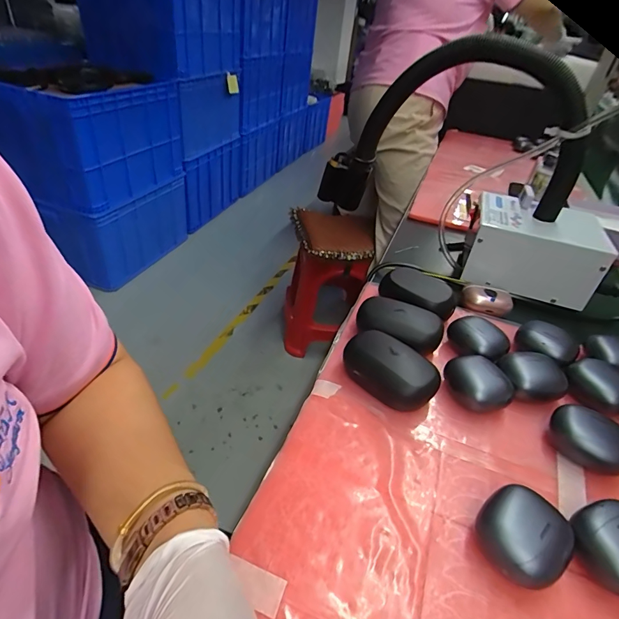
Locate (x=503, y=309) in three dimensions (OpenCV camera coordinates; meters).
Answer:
(0.231, 0.000, 0.464)

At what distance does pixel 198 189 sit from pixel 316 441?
6.060ft

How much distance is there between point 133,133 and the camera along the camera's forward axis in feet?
4.651

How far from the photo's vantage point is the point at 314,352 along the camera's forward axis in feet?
4.485

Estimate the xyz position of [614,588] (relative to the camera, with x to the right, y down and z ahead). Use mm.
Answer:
(182, 166, 233)

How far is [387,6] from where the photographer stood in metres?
1.116

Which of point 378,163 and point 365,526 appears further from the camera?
point 378,163

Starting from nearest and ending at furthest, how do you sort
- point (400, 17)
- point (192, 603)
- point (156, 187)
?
point (192, 603)
point (400, 17)
point (156, 187)

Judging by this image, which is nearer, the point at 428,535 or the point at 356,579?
the point at 356,579

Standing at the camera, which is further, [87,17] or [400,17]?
[87,17]

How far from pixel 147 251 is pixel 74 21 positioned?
1.093 metres

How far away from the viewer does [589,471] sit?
0.305m

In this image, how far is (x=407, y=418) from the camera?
0.337 metres

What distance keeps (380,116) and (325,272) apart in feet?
2.228

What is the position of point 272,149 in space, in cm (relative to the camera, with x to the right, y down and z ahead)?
(-23.8, -104.2, 253.9)

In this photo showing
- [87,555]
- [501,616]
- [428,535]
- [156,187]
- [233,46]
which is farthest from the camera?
[233,46]

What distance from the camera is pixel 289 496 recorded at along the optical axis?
273mm

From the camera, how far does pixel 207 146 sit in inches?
74.80

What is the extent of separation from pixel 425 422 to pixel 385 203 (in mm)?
927

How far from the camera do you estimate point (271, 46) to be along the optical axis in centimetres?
214.8

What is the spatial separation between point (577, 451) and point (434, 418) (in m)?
0.108

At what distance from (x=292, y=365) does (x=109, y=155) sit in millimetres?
952

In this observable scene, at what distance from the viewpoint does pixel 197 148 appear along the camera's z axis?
1833 millimetres
